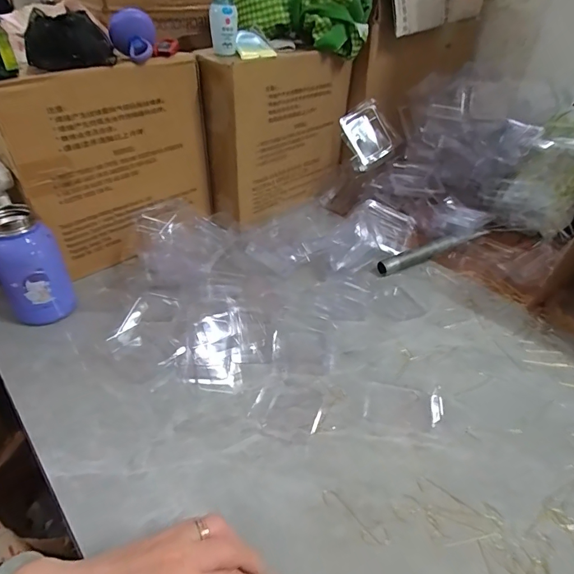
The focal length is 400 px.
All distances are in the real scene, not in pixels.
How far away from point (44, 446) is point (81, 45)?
1.532 feet

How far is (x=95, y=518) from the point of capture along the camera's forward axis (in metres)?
0.340

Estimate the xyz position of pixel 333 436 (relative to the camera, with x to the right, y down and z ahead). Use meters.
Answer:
(0.049, 0.157, 0.419)

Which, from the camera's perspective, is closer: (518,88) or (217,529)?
(217,529)

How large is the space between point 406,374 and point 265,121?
44.8 cm

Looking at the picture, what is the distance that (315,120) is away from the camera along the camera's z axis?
0.745m

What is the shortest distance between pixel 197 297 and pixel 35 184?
0.249 metres

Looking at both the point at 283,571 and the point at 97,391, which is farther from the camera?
the point at 97,391

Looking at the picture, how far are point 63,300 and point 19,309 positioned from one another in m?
0.050

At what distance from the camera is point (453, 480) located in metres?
0.384

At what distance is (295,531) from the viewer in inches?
13.23

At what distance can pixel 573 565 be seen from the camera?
12.93 inches

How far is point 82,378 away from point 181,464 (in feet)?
0.554

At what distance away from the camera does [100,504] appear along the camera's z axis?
35.0 centimetres

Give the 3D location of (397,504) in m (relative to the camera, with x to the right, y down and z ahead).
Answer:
(0.099, 0.196, 0.361)

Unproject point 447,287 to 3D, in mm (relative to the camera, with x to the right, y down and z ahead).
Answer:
(247, 1, 630)

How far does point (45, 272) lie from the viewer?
1.579ft

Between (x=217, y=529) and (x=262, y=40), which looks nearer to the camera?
(x=217, y=529)

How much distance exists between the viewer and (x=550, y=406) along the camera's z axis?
1.517 ft

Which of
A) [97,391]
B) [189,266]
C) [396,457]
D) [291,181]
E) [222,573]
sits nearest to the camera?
[222,573]

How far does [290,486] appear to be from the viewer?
36.7cm

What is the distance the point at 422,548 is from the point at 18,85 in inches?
24.49

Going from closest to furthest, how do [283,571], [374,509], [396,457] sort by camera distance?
[283,571]
[374,509]
[396,457]
